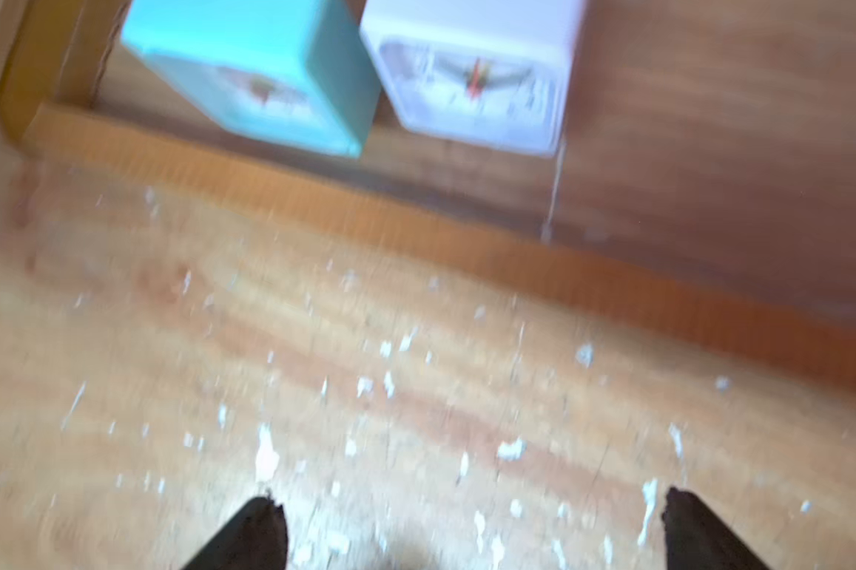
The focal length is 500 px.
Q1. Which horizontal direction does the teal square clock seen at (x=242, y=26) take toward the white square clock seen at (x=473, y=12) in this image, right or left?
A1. right

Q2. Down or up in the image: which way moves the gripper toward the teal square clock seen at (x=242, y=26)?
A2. up

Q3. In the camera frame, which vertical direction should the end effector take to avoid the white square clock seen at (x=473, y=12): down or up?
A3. down

